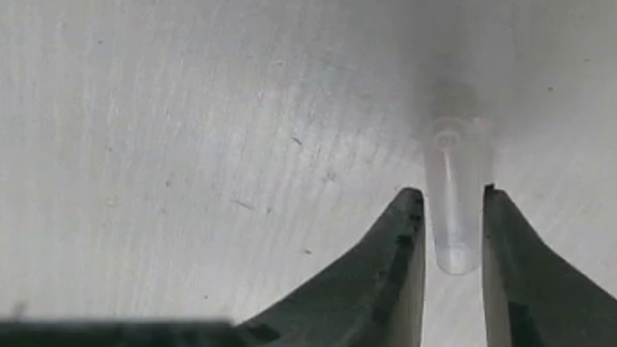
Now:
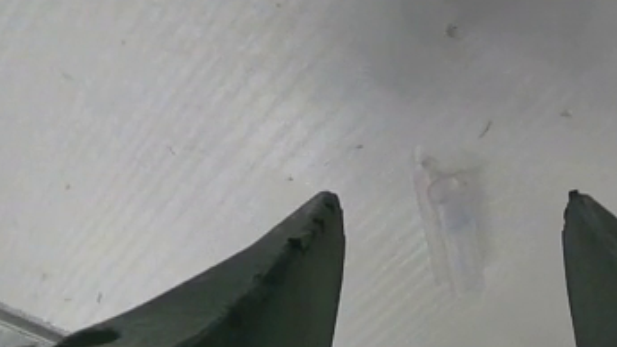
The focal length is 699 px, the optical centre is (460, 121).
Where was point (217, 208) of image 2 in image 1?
out of view
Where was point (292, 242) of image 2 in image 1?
on the gripper
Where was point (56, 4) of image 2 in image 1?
[541, 127]
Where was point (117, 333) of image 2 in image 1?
on the gripper
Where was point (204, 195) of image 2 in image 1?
out of view
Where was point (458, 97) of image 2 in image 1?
out of view
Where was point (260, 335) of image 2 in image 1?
on the gripper
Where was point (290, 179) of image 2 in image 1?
out of view
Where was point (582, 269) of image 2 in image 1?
on the gripper
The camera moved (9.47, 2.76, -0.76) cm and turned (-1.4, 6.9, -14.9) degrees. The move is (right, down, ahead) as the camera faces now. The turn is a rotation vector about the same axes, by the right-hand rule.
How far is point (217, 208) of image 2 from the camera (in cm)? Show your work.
Match in image 1: out of view, so can't triangulate
Depth ~ 20.3 cm
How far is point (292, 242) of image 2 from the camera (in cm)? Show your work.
Match in image 1: it moves with the camera, so can't triangulate
Depth ~ 10.9 cm
